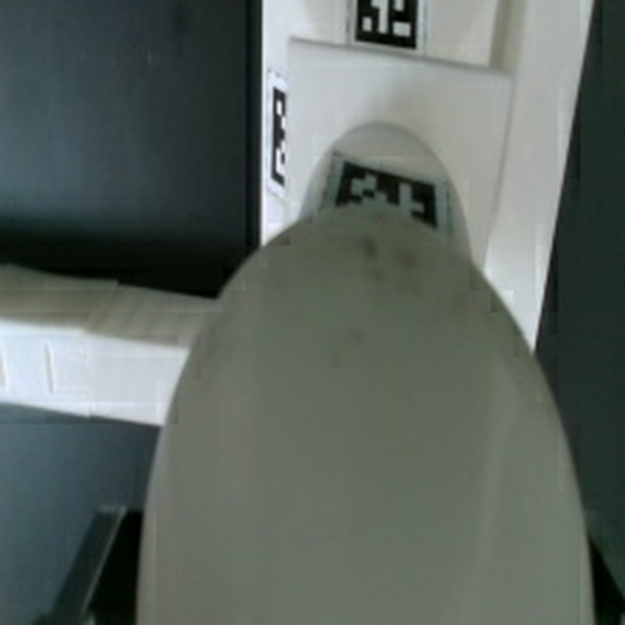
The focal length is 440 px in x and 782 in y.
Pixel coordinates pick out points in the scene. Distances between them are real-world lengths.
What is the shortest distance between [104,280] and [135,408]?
4.1 cm

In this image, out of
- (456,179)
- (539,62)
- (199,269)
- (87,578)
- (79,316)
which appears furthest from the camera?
(199,269)

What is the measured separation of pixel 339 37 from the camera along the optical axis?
0.15 metres

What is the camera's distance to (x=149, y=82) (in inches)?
7.05

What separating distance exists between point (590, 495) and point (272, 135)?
178 millimetres

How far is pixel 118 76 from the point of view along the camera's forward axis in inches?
7.06

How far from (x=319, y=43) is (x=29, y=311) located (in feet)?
0.45

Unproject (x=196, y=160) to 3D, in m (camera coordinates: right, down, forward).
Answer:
(-0.050, -0.035, 0.185)

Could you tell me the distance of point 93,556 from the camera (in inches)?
3.48

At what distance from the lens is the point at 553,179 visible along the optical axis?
0.15 meters

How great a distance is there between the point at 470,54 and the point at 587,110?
0.188 feet

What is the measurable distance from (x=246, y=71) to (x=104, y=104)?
0.06 meters

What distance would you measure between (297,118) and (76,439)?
16.6 centimetres

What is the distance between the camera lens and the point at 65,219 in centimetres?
19.3

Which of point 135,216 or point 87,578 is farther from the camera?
point 135,216

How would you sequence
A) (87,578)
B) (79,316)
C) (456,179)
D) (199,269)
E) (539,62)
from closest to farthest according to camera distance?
(87,578) → (456,179) → (539,62) → (79,316) → (199,269)

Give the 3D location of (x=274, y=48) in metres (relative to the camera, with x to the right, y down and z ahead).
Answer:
(-0.015, -0.053, 0.161)

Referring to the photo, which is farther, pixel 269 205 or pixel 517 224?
pixel 269 205

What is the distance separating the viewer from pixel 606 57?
6.65 inches

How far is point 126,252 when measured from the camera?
19.6 cm

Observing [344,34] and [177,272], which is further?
[177,272]

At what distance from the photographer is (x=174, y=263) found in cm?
19.6

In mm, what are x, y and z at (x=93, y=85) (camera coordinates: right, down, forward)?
(-91, -51, 180)
